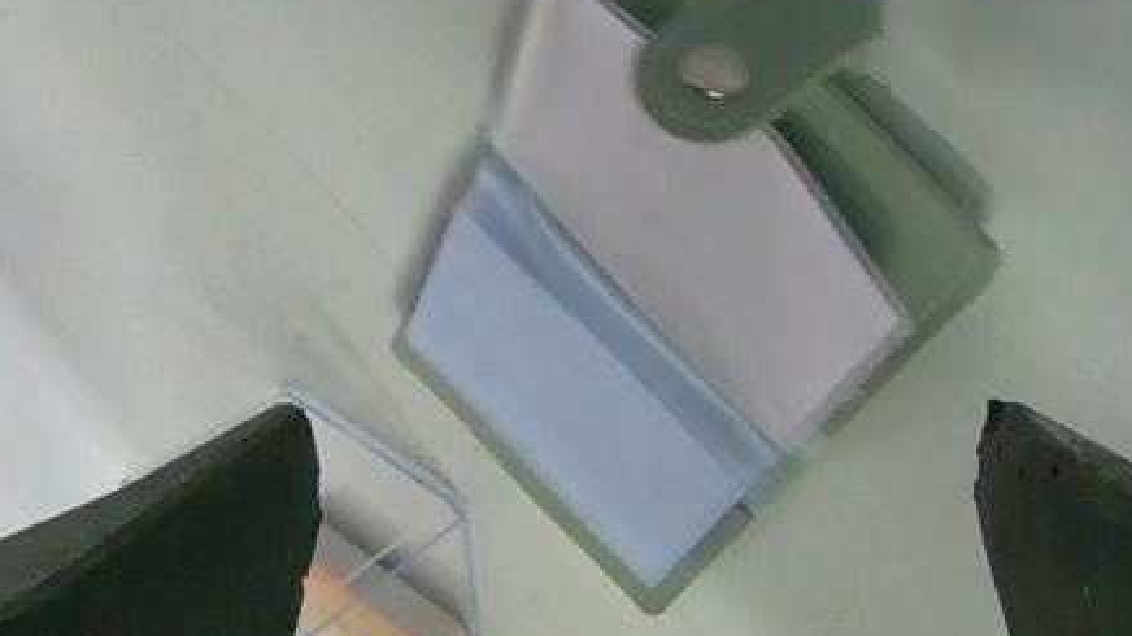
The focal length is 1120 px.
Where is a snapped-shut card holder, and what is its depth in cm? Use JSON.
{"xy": [707, 258], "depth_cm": 23.0}
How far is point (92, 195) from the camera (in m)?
0.423
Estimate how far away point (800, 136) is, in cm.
20.0
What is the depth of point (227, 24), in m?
0.310
